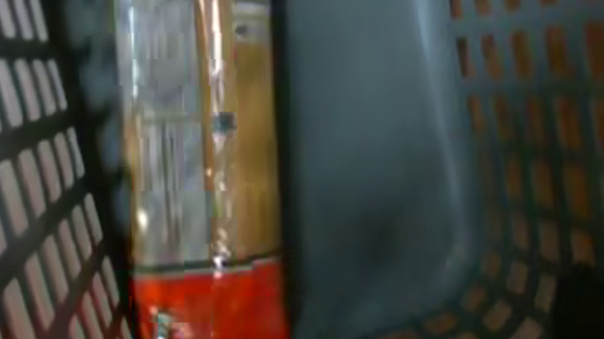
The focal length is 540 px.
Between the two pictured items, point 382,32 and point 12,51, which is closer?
point 12,51

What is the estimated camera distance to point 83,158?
288 mm

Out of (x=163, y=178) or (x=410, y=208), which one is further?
(x=410, y=208)

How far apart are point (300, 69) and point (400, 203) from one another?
0.361 feet

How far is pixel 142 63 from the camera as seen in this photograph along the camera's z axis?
0.273 meters

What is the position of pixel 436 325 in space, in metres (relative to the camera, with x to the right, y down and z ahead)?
(0.085, 0.098, 0.353)

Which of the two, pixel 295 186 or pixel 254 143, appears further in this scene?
pixel 295 186

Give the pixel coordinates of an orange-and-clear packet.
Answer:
(195, 84)

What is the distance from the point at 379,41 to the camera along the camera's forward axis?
1.101ft

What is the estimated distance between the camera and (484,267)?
14.18 inches

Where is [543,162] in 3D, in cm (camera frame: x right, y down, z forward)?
(12.6, -0.4, 28.3)

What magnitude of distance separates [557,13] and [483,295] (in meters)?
0.187

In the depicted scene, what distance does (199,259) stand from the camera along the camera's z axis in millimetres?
299

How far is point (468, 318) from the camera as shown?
13.68 inches

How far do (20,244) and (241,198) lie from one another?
136mm

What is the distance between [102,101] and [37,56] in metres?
0.056

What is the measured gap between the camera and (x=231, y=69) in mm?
288

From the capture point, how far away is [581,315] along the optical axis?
0.096 m
